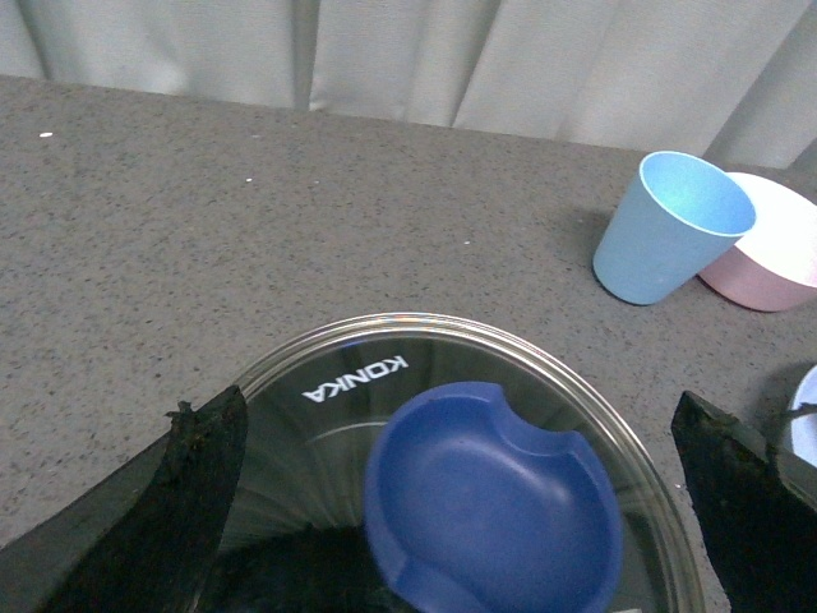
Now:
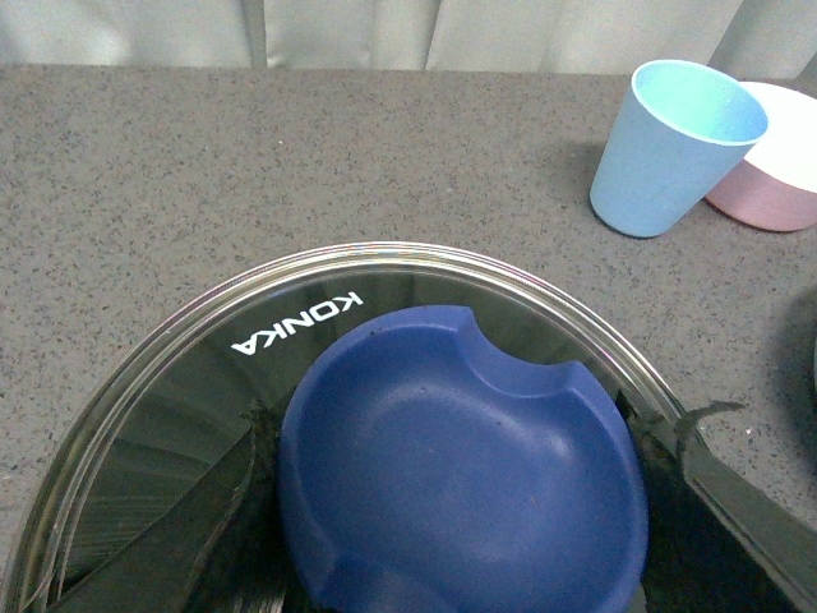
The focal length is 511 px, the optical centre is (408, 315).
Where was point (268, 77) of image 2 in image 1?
[309, 120]
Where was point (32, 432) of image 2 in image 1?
[77, 430]
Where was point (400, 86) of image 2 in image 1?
[428, 140]
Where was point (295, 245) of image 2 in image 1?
[323, 281]
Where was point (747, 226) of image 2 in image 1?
[732, 303]
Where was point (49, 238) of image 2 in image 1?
[101, 251]
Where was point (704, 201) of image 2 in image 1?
[695, 277]
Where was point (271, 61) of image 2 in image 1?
[313, 106]
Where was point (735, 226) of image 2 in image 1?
[722, 302]
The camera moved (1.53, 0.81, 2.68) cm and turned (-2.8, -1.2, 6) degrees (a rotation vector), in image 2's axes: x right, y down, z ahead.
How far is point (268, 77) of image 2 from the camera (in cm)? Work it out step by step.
Match in image 1: (309, 120)
Lens distortion: small
Without the rotation = (309, 120) rotated by (2.8, 1.2, -6) degrees = (297, 103)
Disparity in x = 297 - 268 = 29 px
Pixels from centre = 297 - 408 = -111 px
Depth = (focal length * move right - pixels from centre * move ahead) / disparity = (511 * 1.53 - (-111) * 2.68) / 29 = (781.83 - (-297.48)) / 29 = 1079.31 / 29 = 37.2 cm
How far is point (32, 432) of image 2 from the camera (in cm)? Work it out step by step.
Match in image 1: (77, 430)
Lens distortion: small
Without the rotation = (77, 430) rotated by (2.8, 1.2, -6) degrees = (108, 435)
Disparity in x = 108 - 32 = 76 px
Pixels from centre = 108 - 408 = -300 px
Depth = (focal length * move right - pixels from centre * move ahead) / disparity = (511 * 1.53 - (-300) * 2.68) / 76 = (781.83 - (-804)) / 76 = 1585.83 / 76 = 20.9 cm
